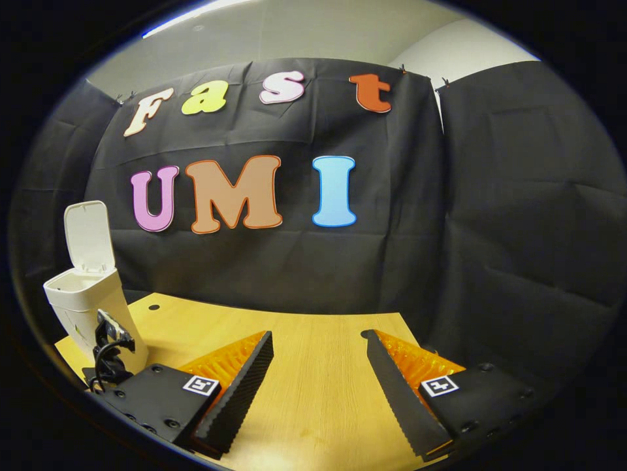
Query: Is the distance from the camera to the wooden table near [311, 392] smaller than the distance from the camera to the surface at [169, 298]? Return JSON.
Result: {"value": true}
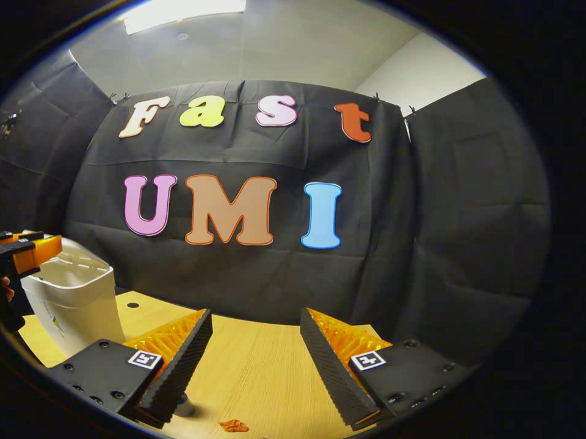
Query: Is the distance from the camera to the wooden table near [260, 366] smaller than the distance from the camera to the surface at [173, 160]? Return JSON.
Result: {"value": true}
